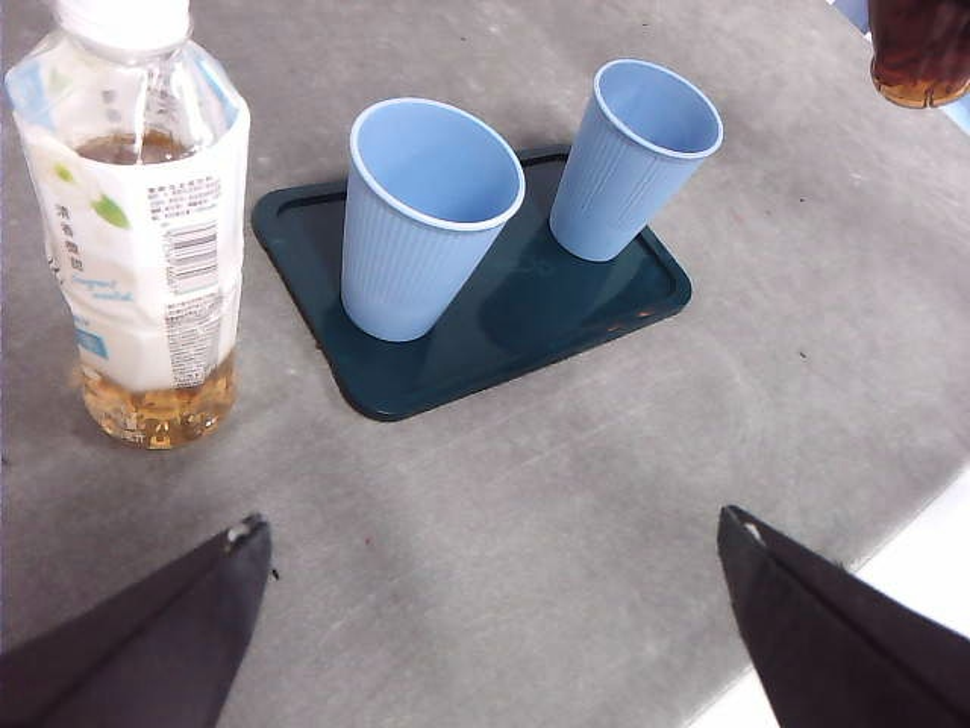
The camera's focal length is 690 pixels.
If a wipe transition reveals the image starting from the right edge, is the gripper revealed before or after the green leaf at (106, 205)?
before
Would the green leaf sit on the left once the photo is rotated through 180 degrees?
no
